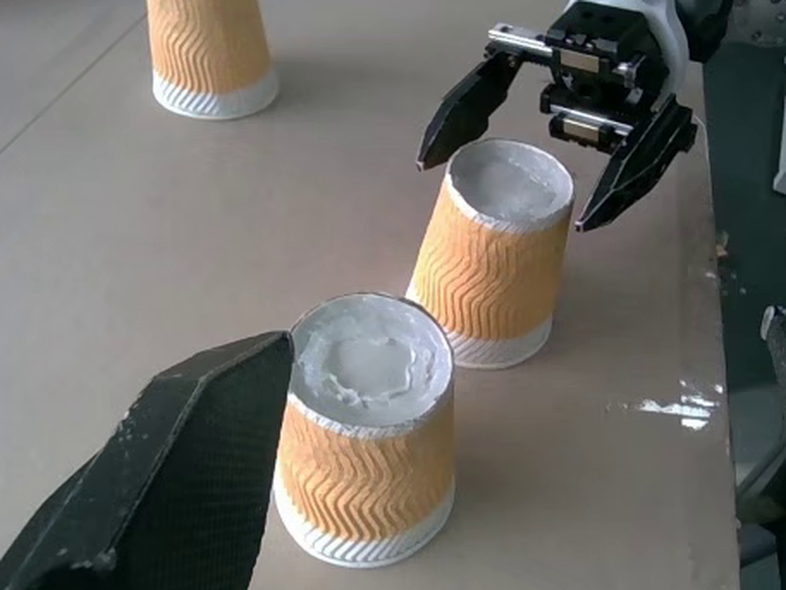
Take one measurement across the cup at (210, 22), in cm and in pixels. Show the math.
Real size ≈ 5.8 cm
Edges: (149, 27), (261, 18)
Apparent size = √((261 − 149)² + (27 − 18)²) = 112 px
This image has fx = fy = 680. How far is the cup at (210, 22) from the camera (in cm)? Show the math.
Depth = focal length × real size ÷ apparent size = 680 × 5.8 ÷ 112 = 35.2 cm
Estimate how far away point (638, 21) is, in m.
0.278
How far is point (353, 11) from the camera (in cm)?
47.4
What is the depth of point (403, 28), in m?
0.469
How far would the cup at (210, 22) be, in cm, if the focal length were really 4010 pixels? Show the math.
Depth = focal length × real size ÷ apparent size = 4010 × 5.8 ÷ 112 = 207.7 cm
